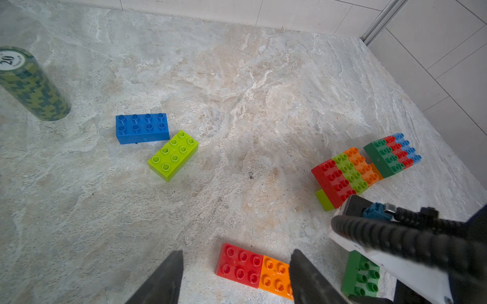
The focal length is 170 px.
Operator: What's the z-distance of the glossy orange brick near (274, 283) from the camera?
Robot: 19.0cm
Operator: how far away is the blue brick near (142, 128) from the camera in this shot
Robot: 22.6cm
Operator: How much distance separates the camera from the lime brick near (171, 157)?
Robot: 21.4cm
